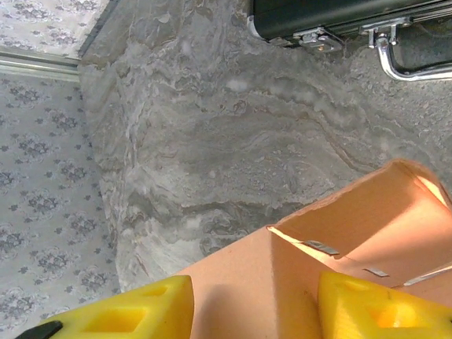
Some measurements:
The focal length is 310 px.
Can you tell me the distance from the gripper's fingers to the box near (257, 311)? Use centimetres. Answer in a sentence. Measured at the fingertips, my distance to the box near (257, 311) is 0.9 cm.
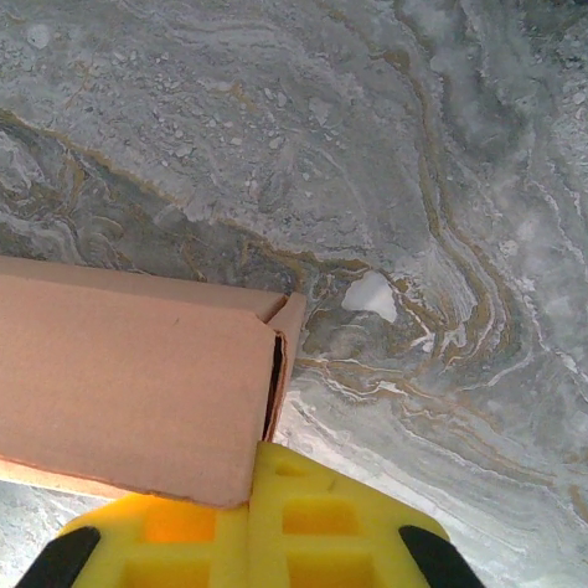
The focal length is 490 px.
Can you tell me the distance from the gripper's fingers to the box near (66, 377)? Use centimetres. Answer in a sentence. Measured at the fingertips, my distance to the box near (66, 377) is 3.9 cm.
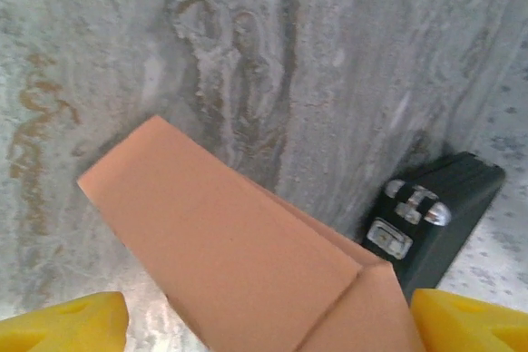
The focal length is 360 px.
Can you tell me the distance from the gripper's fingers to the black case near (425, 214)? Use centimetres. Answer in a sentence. Measured at the fingertips, my distance to the black case near (425, 214) is 27.3 cm.
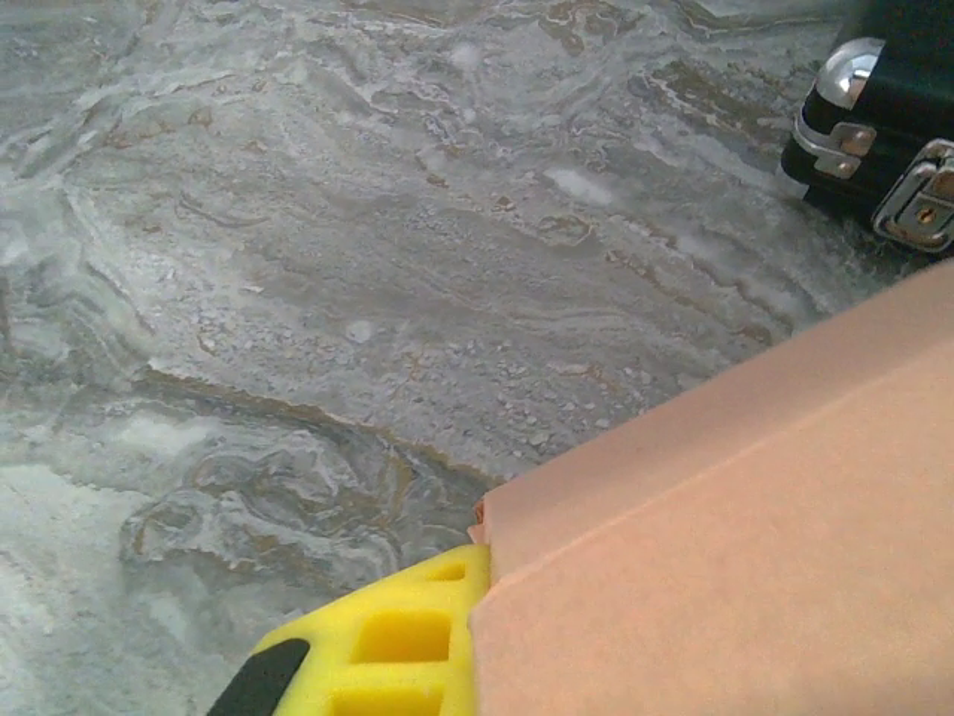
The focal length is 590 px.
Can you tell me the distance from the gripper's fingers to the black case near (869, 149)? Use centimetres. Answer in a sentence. Measured at the fingertips, my distance to the black case near (869, 149) is 20.0 cm.
